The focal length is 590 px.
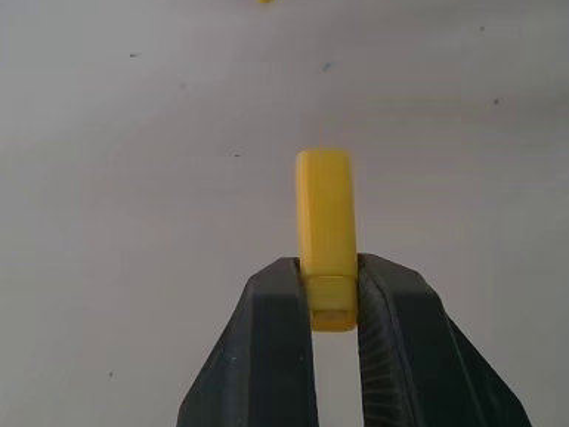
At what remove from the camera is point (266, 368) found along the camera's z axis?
2.64 inches

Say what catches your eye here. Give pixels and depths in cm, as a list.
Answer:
- cap (327, 220): 9.9 cm

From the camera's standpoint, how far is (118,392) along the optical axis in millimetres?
169

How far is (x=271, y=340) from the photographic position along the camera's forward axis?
0.071 meters

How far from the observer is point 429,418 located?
0.062 m

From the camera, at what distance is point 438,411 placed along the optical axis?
63 millimetres

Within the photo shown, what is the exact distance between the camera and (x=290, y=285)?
0.277ft

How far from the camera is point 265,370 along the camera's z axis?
0.067m

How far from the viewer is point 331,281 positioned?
9.4 centimetres
